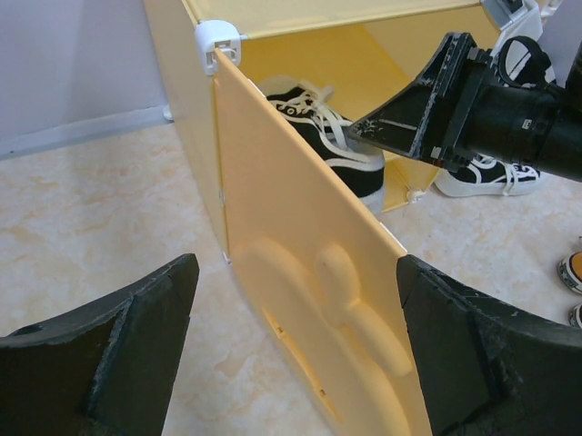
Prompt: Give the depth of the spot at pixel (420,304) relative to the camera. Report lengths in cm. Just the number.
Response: 11.9

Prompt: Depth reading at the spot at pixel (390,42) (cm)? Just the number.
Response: 56.3

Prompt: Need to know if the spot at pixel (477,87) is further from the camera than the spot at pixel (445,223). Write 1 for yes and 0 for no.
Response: 0

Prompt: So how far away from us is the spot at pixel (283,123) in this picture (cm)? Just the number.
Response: 20.4

